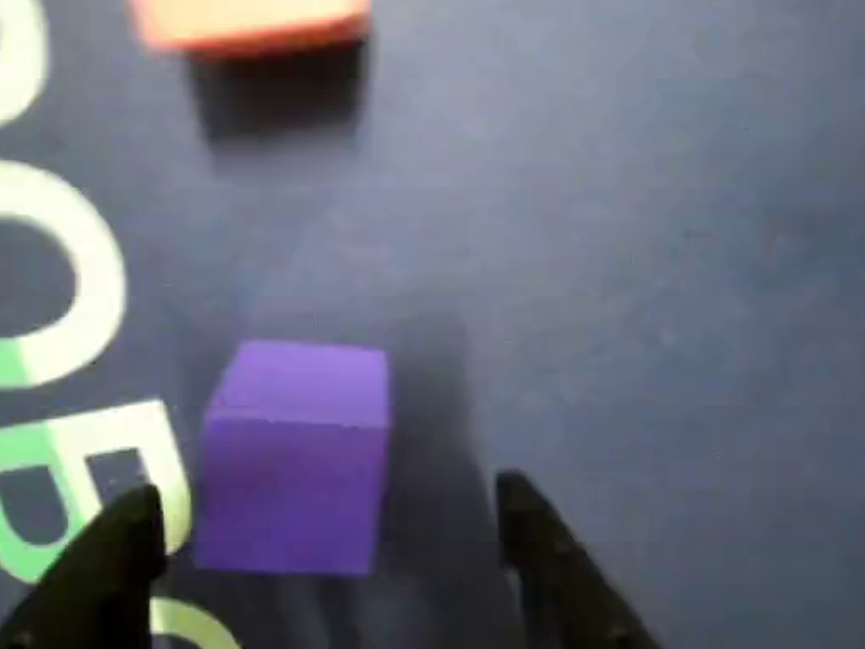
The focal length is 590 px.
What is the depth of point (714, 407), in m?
0.12
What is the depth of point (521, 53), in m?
0.10
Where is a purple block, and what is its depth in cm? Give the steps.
Position in the image: (295, 455)
Edges: (201, 452), (384, 465)
Apparent size = √((384 - 201)² + (465 - 452)²) = 183 px
True size ≈ 2.6 cm
Distance = focal length × true size / apparent size = 590 × 2.6 / 183 = 8.4 cm
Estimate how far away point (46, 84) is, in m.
0.09
